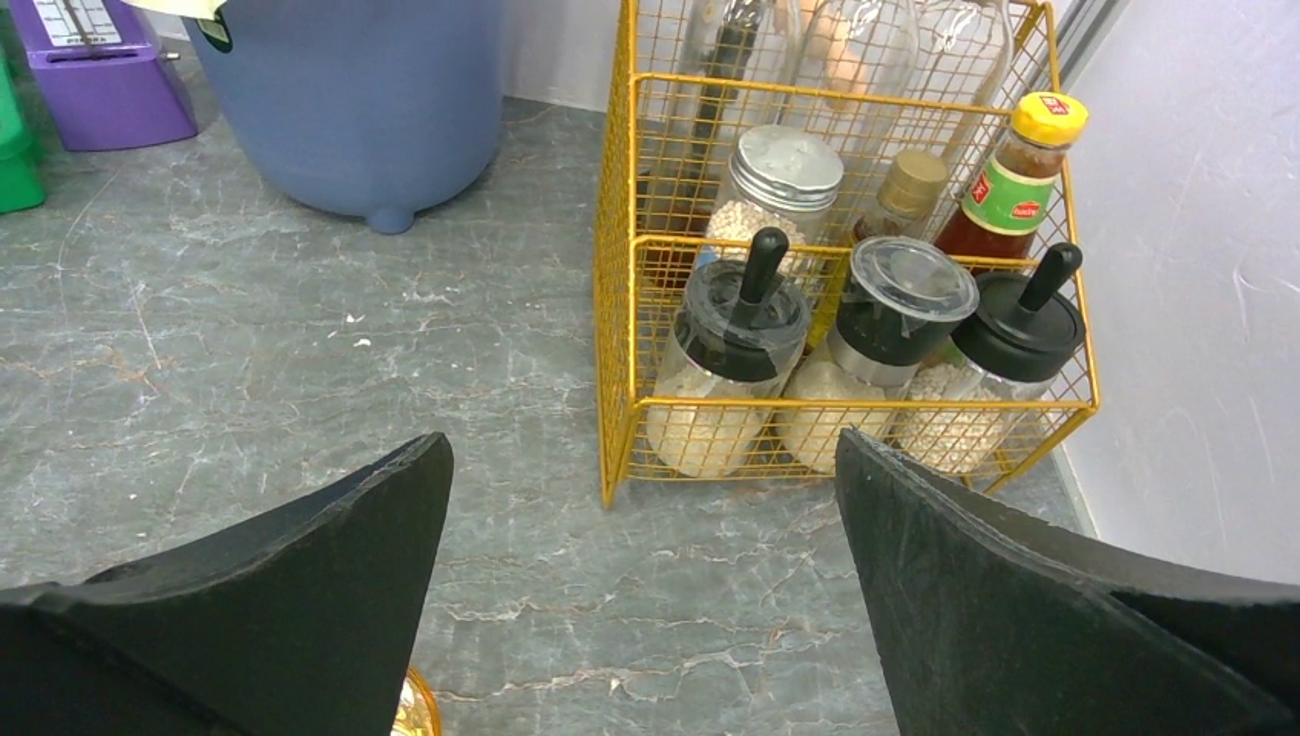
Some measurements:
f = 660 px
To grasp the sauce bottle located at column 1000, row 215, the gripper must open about 1.5 inches.
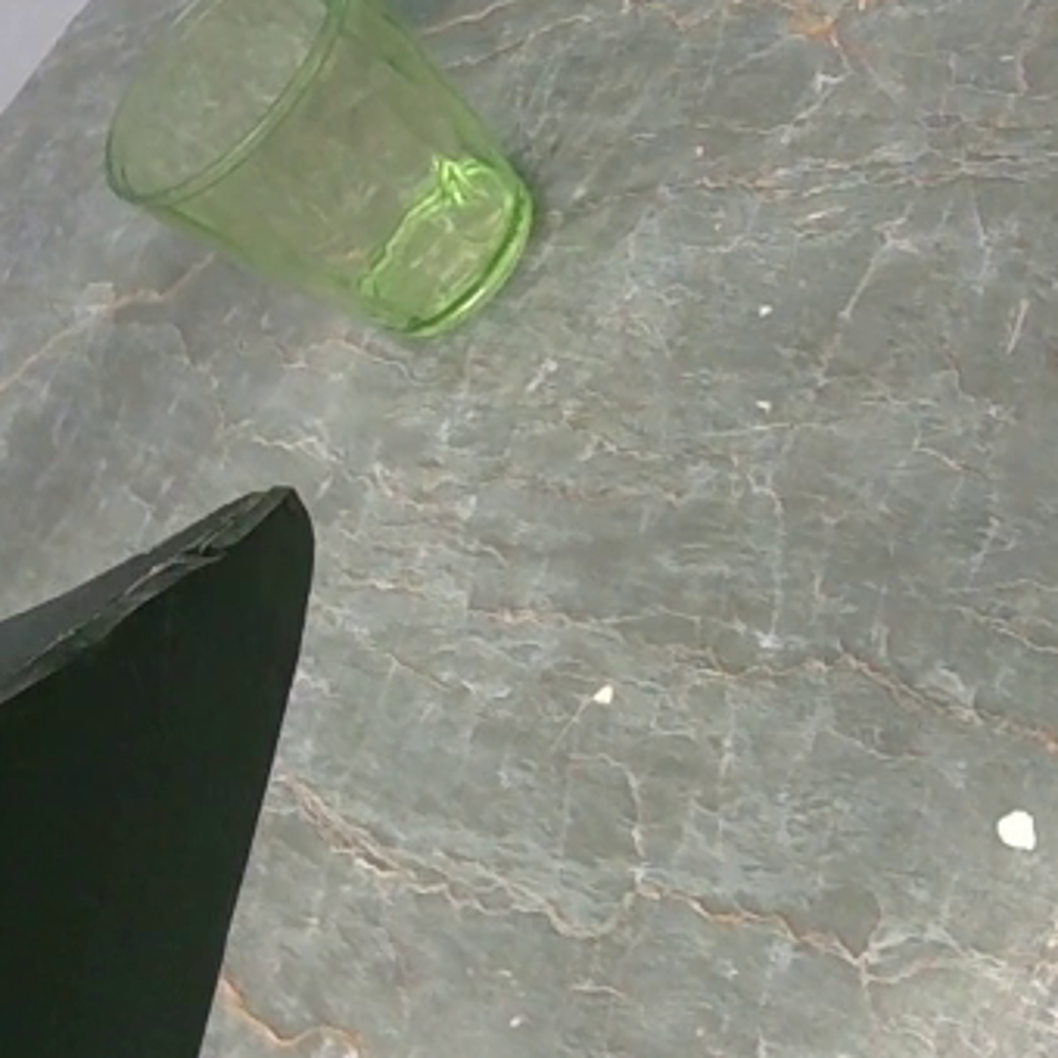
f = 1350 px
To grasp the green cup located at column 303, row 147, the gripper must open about 2.8 inches.
